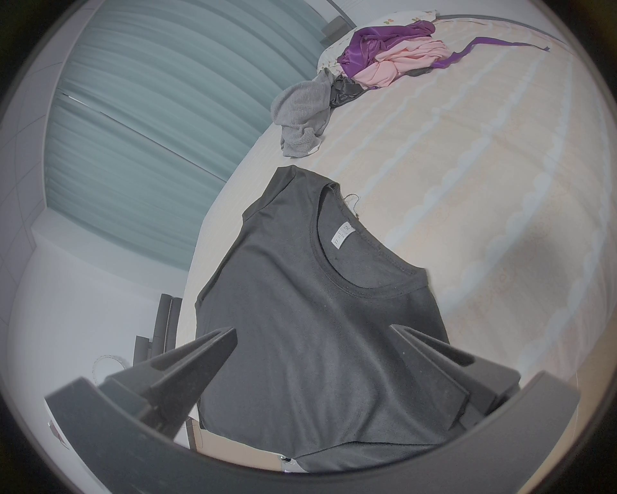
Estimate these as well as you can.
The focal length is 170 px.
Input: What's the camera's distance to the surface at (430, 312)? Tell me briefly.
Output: Maybe 10.6 centimeters.
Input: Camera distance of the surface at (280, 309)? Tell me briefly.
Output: Estimated at 22.4 centimeters.
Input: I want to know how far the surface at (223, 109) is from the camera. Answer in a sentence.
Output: I'd estimate 103.2 centimeters.
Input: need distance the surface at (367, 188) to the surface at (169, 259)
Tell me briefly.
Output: Roughly 274.3 centimeters in a straight line.
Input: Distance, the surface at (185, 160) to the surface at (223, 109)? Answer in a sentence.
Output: The distance is about 57.6 centimeters.
